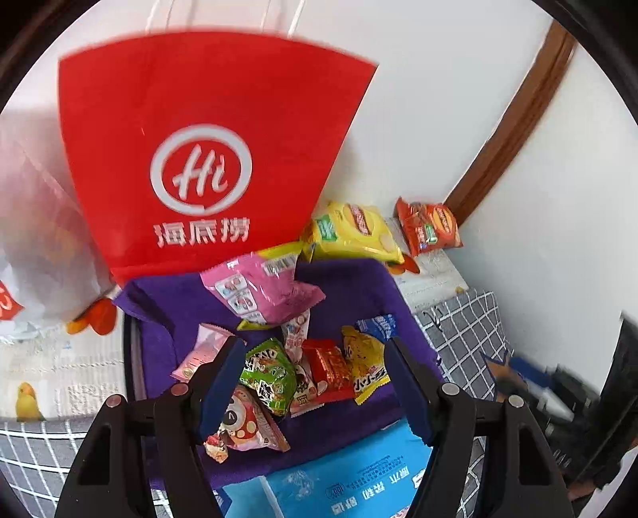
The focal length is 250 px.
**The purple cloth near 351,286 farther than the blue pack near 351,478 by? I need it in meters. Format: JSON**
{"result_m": 0.191}

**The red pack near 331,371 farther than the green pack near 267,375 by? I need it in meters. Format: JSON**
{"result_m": 0.037}

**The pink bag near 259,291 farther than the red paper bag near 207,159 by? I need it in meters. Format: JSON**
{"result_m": 0.066}

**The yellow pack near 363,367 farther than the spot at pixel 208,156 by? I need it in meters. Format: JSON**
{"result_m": 0.084}

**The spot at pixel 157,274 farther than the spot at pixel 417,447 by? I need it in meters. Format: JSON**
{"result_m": 0.055}

